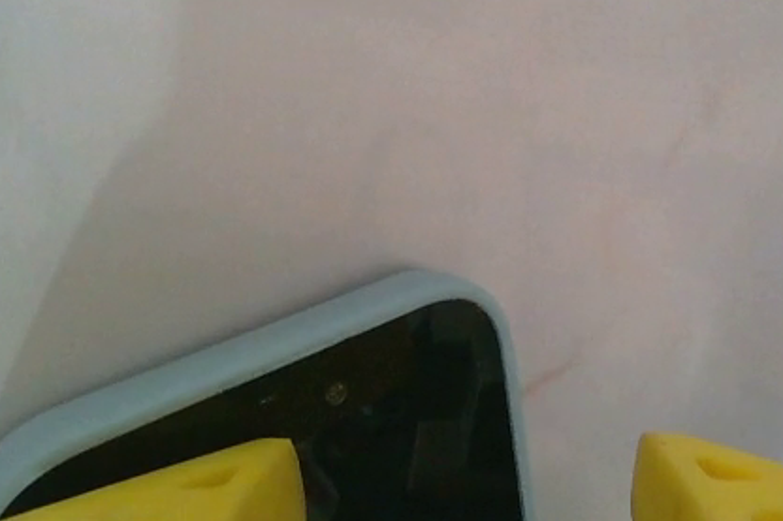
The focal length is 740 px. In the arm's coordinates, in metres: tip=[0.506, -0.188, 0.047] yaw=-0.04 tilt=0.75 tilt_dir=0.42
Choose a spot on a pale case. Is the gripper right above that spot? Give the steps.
Pale case: at (224, 363)
Spot straight below the gripper: (396, 431)
Offset right in the image ≈ -0.024 m
Offset up in the image ≈ 0.016 m
Image right, in the arm's axes = (cos(yaw), sin(yaw)) = (cos(-0.04), sin(-0.04)) = (0.999, -0.040)
Image up, in the arm's axes = (-sin(yaw), cos(yaw)) = (0.040, 0.999)
Move = offset right × image right + offset up × image up = -0.024 × (0.999, -0.040) + 0.016 × (0.040, 0.999) = (-0.023, 0.017) m
Target = tip + move = (0.506, -0.188) + (-0.023, 0.017) = (0.483, -0.171) m
Length of the move = √((-0.023)² + 0.017²) = 0.029 m
Lined up (within 0.02 m)? 0.029 ≥ 0.02, so no
